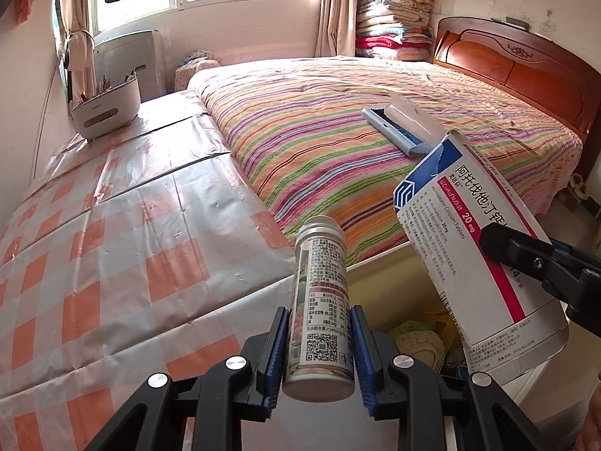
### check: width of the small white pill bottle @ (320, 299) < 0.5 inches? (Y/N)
N.

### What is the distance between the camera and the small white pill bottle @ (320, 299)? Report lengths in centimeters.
The small white pill bottle @ (320, 299) sits about 11.2 centimeters away.

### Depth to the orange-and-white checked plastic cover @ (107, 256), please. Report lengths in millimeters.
The camera is 209 millimeters from the orange-and-white checked plastic cover @ (107, 256).

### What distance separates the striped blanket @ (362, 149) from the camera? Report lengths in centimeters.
Roughly 34.6 centimeters from the viewpoint.

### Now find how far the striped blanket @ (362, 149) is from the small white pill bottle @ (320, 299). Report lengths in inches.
It's about 11.4 inches.

